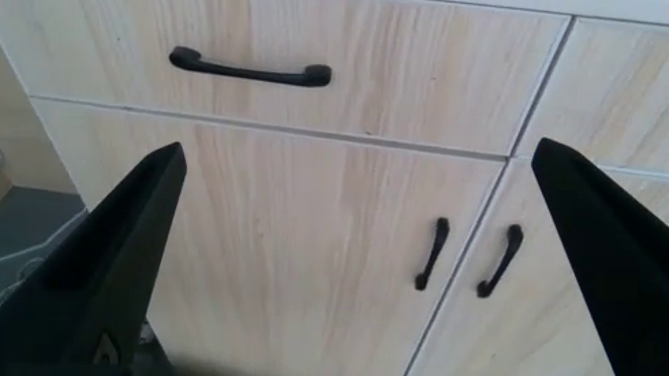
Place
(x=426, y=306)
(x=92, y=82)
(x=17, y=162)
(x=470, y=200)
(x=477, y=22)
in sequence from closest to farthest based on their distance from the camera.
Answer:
(x=477, y=22) → (x=92, y=82) → (x=470, y=200) → (x=426, y=306) → (x=17, y=162)

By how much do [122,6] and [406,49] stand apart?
218 millimetres

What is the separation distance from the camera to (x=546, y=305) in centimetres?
67.6

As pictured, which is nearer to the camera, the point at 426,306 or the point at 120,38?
the point at 120,38

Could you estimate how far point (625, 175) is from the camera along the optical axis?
1.445 ft

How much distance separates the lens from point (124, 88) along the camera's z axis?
40.1 cm

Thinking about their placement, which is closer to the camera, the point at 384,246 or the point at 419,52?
the point at 419,52

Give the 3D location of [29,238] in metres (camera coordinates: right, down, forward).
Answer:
(-0.841, 0.139, 1.220)

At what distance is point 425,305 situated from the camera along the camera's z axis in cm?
69.8

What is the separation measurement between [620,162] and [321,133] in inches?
11.16

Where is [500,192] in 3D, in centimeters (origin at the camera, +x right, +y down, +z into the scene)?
(17.0, 0.5, 46.6)

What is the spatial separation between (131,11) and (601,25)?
0.343m

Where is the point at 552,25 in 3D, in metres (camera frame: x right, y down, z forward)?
(0.153, -0.114, 0.313)

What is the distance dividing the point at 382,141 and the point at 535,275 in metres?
0.330

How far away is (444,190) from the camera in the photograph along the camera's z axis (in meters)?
0.472

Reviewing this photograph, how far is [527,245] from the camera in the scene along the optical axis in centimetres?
54.5

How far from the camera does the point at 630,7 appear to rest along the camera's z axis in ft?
0.988

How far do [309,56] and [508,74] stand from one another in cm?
15.6

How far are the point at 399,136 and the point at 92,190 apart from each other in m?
0.384

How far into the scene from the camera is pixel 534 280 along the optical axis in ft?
2.027

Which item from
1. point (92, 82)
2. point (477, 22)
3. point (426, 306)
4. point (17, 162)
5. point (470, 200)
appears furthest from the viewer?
point (17, 162)

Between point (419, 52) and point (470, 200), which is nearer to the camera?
point (419, 52)

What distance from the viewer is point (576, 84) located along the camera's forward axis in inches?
13.89
